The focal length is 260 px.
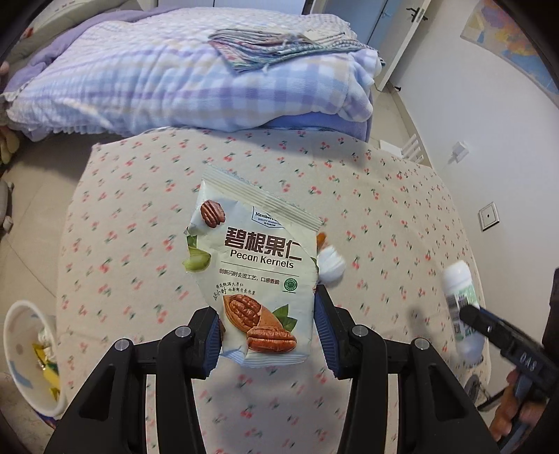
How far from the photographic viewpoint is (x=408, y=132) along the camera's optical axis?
1.186 metres

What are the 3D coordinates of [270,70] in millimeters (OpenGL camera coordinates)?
(-4, 222, -226)

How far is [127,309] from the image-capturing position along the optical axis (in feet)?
0.586

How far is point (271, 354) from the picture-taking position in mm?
86

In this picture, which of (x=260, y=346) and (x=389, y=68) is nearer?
(x=260, y=346)

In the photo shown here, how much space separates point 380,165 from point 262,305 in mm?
348

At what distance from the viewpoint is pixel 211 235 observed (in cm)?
9.3

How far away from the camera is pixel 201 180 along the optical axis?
0.259 m

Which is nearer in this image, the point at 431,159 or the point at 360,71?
the point at 360,71

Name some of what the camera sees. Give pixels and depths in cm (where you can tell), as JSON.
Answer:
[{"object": "folded plaid quilt", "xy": [196, 80], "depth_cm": 25.5}, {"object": "tissue", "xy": [332, 264], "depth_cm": 22.3}, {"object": "white trash bin", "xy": [30, 356]}]

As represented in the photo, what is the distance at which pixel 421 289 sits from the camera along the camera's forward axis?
0.261m

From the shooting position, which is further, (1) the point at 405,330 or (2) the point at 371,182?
(2) the point at 371,182

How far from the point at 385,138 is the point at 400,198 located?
102.1 centimetres

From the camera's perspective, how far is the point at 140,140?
27.1 cm

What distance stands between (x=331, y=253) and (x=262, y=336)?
0.156 metres

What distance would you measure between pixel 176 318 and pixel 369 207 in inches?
11.47

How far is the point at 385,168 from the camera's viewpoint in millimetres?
337

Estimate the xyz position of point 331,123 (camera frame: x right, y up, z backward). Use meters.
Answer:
(0.094, 0.185, -0.309)
